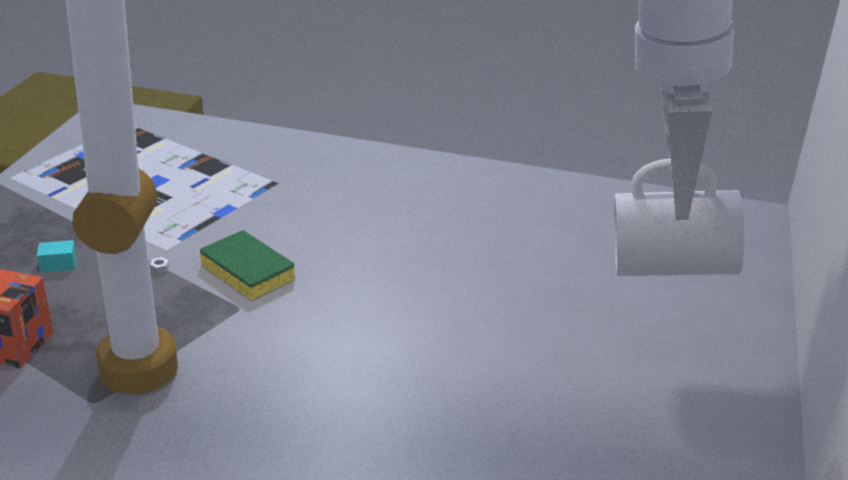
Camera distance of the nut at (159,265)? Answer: 125 cm
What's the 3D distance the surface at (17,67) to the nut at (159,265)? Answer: 310 cm
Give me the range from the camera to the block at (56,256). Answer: 124 cm
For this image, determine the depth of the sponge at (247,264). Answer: 123 cm
